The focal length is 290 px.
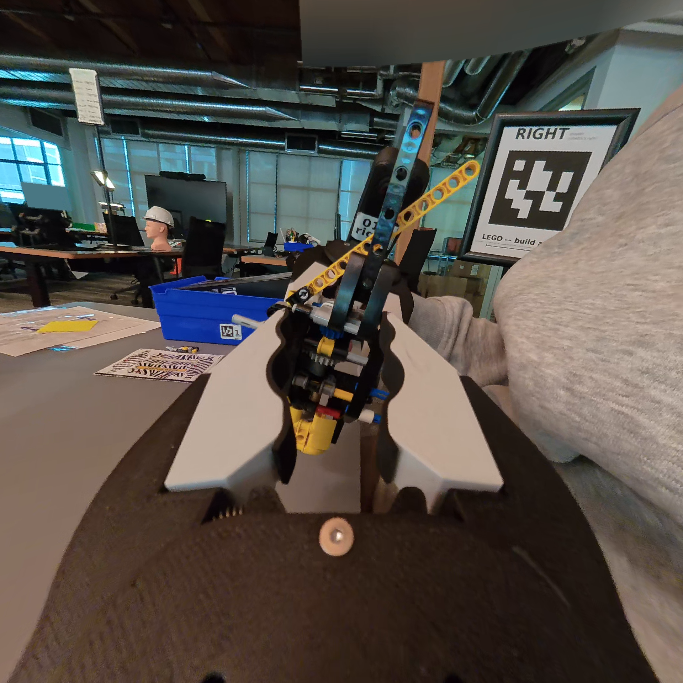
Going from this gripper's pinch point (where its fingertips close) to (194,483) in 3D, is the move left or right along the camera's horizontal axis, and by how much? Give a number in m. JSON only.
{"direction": "left", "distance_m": 0.032}

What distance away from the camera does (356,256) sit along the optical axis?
5.20 inches

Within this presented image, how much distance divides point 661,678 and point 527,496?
0.13 meters

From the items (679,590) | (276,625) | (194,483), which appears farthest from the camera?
(679,590)

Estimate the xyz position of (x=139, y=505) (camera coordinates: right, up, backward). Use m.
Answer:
(-0.041, -0.033, -0.058)

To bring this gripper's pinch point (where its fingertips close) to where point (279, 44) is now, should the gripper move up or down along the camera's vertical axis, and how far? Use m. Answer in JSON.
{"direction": "up", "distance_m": 3.676}

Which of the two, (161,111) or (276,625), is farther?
(161,111)

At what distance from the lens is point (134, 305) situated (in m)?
3.39

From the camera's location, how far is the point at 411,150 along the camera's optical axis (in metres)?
0.12

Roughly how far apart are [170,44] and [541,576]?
595.4 cm

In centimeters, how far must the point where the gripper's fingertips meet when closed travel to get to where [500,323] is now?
15.3

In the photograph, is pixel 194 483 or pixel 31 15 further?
pixel 31 15

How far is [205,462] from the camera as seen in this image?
0.217ft

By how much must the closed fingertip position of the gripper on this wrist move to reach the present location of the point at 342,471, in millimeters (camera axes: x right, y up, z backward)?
(1, -140, -123)

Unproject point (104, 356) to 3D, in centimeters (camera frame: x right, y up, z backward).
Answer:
(-38.3, -2.4, -46.3)

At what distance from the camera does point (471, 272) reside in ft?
14.56

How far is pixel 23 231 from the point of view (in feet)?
6.12

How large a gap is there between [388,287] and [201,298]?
47.4 cm

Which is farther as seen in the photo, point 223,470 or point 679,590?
point 679,590

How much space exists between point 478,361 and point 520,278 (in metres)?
0.11

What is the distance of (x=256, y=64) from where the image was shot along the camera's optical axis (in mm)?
3921

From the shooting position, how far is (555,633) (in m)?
0.04

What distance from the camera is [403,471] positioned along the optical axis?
7.1cm

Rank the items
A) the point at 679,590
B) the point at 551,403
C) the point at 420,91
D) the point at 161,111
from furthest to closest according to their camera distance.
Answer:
the point at 161,111, the point at 420,91, the point at 551,403, the point at 679,590

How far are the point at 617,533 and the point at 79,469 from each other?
37.9 cm

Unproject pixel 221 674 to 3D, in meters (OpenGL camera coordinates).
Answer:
(-0.016, -0.043, -0.037)

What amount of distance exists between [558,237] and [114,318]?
818mm
